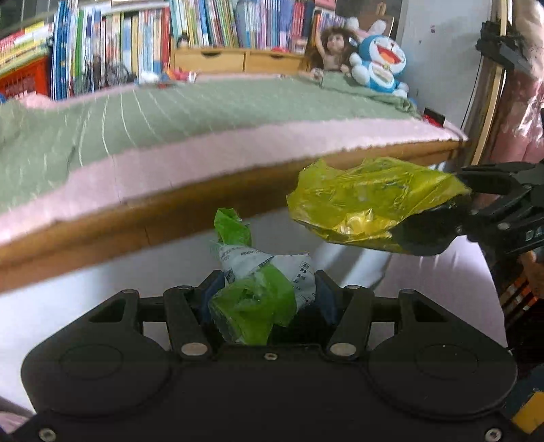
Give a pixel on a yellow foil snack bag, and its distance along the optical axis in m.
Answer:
(367, 201), 0.155 m

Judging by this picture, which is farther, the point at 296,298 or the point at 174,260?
the point at 174,260

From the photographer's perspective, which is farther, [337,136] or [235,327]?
[337,136]

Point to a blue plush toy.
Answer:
(381, 65)

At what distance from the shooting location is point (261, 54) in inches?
28.75

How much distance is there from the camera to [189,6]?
55.7 centimetres

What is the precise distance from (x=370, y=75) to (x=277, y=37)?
369mm

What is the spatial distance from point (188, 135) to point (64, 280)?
0.206m

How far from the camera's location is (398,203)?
150 millimetres

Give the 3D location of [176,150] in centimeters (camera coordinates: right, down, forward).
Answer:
(-9.1, -6.4, 23.4)

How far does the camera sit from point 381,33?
2.242 ft

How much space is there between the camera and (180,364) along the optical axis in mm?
52

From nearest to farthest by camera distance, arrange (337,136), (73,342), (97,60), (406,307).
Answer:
(73,342) < (406,307) < (337,136) < (97,60)

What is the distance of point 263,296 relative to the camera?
126 millimetres

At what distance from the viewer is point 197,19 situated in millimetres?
600

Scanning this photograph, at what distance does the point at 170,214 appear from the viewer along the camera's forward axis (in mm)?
200

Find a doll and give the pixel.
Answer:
(332, 48)

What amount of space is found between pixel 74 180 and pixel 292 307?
20.6 centimetres

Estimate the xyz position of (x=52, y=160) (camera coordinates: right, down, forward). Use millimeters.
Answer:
(-225, -57, 190)

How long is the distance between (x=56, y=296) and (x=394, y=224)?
0.318m
